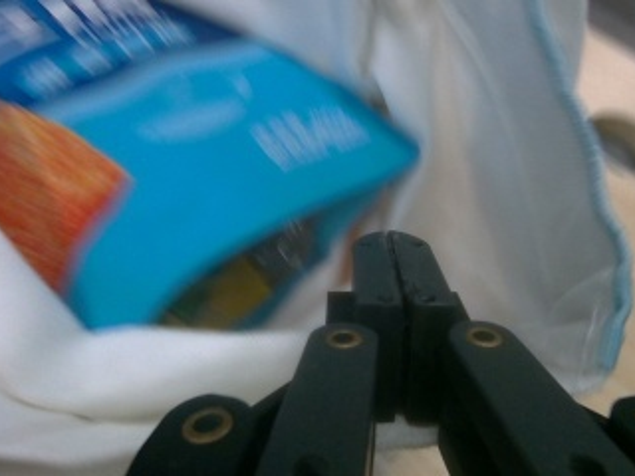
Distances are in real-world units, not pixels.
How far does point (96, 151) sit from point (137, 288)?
4.8 cm

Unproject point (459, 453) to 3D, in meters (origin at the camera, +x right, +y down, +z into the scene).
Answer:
(0.022, 0.034, 0.066)

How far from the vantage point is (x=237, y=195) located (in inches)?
4.58

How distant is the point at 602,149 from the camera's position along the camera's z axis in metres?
0.265

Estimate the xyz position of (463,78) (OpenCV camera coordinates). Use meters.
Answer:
(0.045, -0.049, 0.130)

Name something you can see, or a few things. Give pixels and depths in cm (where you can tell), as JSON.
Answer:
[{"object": "box", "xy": [205, 169], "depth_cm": 12.2}, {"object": "cloth", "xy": [503, 149]}]

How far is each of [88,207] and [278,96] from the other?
0.067 meters

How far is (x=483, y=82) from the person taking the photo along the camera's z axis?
125 mm

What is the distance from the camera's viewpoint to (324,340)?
0.226 feet

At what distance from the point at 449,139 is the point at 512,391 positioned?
9.7cm

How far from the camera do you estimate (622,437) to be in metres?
0.051

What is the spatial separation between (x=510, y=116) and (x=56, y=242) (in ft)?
0.422

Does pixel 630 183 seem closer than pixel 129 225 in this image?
No

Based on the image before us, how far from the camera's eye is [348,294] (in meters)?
0.083

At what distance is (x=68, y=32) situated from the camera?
0.163m

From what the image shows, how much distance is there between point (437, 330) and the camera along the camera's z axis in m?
0.074

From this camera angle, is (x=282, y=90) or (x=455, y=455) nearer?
(x=455, y=455)

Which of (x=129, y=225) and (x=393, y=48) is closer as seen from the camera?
(x=129, y=225)
